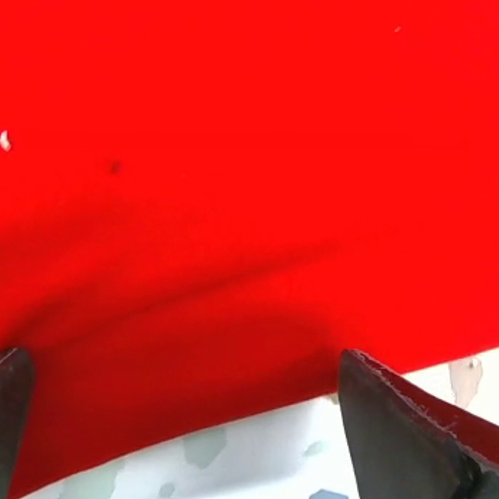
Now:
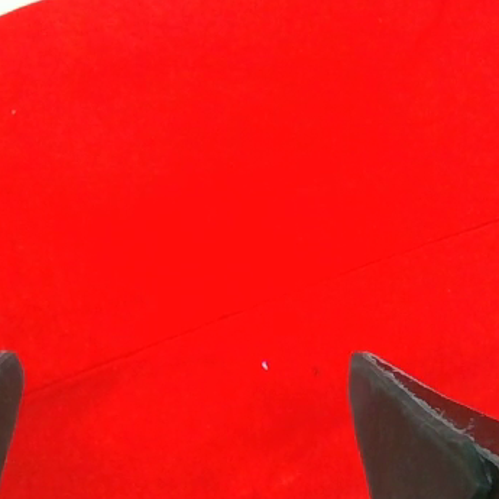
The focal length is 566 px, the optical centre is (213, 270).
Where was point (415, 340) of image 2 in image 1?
[395, 112]
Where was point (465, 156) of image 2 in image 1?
out of view
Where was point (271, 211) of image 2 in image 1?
out of view
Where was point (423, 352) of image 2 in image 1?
[405, 135]
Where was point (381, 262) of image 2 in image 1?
out of view
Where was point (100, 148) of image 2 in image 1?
out of view
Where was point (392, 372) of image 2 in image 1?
on the gripper
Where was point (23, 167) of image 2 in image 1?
out of view
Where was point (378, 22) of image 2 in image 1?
out of view
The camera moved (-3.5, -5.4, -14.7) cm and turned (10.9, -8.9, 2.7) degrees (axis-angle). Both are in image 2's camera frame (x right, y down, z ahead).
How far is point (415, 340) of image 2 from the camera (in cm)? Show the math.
Same point in image 1: (395, 112)
Lens distortion: small
Without the rotation = (395, 112) rotated by (-10.9, 8.9, -2.7) degrees = (484, 207)
Parallax in y = 207 − 340 = -133 px
Pixels from centre = 207 − 270 = -63 px
Depth = (focal length × move down − pixels from centre × move ahead) ÷ parallax = (566 × (-5.4) − (-63) × (-14.7)) ÷ (-133) = (-3056.4 − 926.1) ÷ (-133) = -3982.5 ÷ (-133) = 29.9 cm
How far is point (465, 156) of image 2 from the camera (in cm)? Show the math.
Same point in image 1: out of view, so can't triangulate
Estimated depth ≈ 30.5 cm
